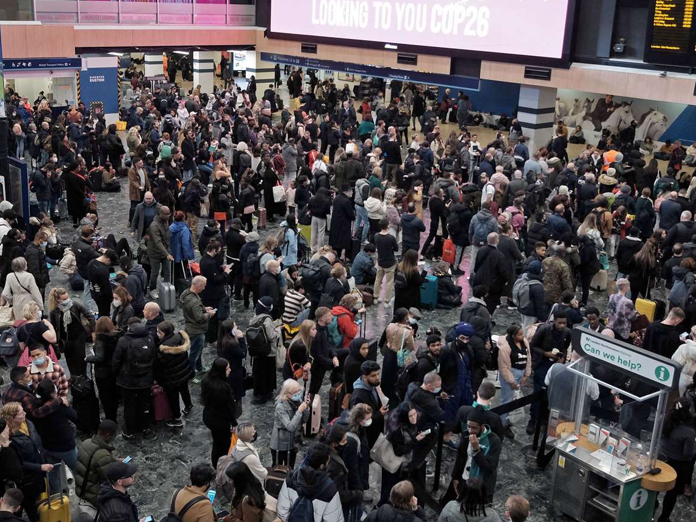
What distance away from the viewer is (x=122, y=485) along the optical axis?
5.47 meters

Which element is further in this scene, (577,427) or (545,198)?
(545,198)

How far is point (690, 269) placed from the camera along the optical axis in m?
10.9

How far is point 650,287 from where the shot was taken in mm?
12730

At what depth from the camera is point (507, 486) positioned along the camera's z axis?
817 centimetres

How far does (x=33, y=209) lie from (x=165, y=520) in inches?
451

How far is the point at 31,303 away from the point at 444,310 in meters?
6.62

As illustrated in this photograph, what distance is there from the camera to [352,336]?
29.7 ft

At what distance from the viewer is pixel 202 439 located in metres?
8.56

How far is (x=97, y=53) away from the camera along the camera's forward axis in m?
25.1

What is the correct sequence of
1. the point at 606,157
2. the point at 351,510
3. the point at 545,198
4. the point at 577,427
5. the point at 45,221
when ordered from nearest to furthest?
the point at 351,510, the point at 577,427, the point at 45,221, the point at 545,198, the point at 606,157

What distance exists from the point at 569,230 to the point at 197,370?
6199 millimetres

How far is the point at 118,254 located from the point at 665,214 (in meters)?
9.43

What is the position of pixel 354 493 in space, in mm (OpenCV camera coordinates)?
(54, 1955, 6429)

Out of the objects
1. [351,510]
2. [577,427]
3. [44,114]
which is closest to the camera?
[351,510]

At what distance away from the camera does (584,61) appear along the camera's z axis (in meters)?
20.1

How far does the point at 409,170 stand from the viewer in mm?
16659

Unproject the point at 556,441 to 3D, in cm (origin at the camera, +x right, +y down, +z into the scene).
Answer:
(214, 185, 792)

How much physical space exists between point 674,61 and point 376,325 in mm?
10877

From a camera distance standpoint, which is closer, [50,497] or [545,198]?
[50,497]

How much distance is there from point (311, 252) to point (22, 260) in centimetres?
598

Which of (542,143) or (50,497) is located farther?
(542,143)

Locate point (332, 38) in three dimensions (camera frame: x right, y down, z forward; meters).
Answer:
(-0.53, -7.75, 26.15)
